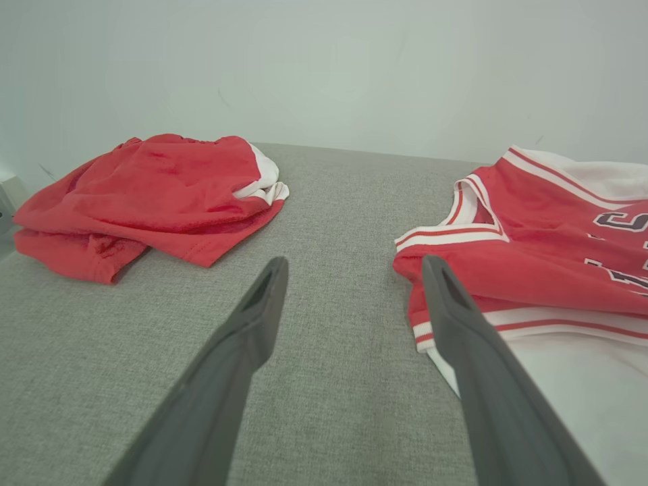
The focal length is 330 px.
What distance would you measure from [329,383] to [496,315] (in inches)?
4.38

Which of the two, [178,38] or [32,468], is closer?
[32,468]

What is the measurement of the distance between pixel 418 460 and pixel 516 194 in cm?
26.7

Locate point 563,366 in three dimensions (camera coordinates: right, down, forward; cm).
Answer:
(14.0, 7.2, 17.3)

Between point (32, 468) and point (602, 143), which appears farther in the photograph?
point (602, 143)

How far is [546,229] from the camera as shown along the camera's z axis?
26.9 centimetres

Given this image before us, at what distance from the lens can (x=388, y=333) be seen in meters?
0.201

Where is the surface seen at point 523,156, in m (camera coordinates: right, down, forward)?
(0.208, -0.090, 0.324)

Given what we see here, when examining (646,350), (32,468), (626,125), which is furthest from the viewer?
(626,125)

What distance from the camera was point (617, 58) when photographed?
18.97 inches

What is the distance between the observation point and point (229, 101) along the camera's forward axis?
2.100ft

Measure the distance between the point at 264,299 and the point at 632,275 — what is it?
0.267 metres

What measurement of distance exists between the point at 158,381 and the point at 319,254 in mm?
135

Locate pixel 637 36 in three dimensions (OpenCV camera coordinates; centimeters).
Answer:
(49.4, -32.9, 46.2)

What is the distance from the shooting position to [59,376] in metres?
0.192

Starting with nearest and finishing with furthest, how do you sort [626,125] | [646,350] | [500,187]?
1. [646,350]
2. [500,187]
3. [626,125]

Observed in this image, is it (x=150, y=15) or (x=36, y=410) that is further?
(x=150, y=15)

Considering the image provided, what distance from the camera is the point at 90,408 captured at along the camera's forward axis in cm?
17.6

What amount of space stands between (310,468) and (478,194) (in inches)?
10.44

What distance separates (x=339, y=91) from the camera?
0.594m

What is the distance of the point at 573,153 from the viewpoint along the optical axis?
564mm

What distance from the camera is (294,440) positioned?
0.160 metres

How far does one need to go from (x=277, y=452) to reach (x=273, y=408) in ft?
0.073
